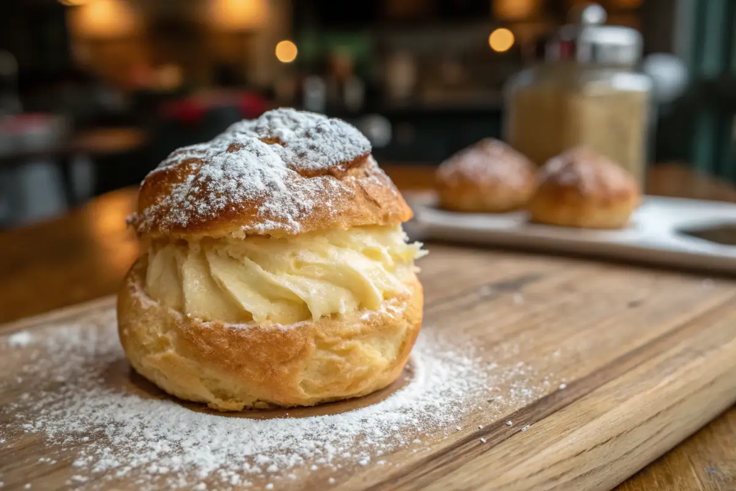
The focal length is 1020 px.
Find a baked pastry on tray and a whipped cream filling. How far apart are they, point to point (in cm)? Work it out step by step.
Baked pastry on tray: at (272, 268), depth ≈ 26.6 cm
Whipped cream filling: at (283, 274), depth ≈ 26.5 cm
Offset in the image plane ≈ 0.3 cm
Depth offset = 26.6 − 26.5 = 0.1 cm
Distance = √(offset in the image plane² + depth offset²) = √(0.3² + 0.1²) = 0.3 cm
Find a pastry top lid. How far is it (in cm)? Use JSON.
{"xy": [270, 181], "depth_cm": 26.7}
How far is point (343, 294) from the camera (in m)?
0.269
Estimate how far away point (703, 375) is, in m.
0.271
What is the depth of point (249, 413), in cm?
26.4
